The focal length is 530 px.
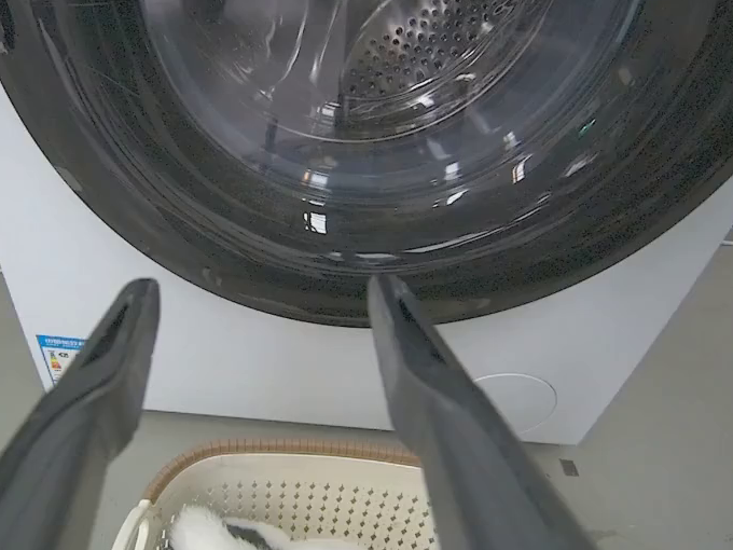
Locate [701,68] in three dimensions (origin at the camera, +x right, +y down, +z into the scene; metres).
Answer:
(0.188, -0.117, 0.323)

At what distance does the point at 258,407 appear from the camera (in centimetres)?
56.4

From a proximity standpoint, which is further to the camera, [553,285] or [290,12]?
[553,285]

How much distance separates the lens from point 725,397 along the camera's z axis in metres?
0.770

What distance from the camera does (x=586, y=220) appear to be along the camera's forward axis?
38.0cm

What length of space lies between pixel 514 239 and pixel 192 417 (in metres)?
0.410

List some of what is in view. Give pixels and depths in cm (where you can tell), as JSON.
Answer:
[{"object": "bulging glass window", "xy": [396, 16]}, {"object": "washing machine door", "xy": [197, 209], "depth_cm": 36.5}]

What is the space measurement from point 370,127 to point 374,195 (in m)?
0.052

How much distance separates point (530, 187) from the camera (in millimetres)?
382

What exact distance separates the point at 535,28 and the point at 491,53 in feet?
0.102

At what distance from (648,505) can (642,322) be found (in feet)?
0.811

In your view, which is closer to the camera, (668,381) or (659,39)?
(659,39)

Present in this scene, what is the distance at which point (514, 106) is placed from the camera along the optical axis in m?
0.394

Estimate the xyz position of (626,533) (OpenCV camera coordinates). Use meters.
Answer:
(0.266, 0.268, 0.594)

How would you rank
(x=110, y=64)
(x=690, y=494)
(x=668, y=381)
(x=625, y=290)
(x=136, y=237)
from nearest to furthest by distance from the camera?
(x=110, y=64)
(x=136, y=237)
(x=625, y=290)
(x=690, y=494)
(x=668, y=381)

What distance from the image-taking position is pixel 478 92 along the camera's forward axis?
0.398m

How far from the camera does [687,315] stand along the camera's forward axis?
2.923ft

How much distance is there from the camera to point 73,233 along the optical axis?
1.329 feet
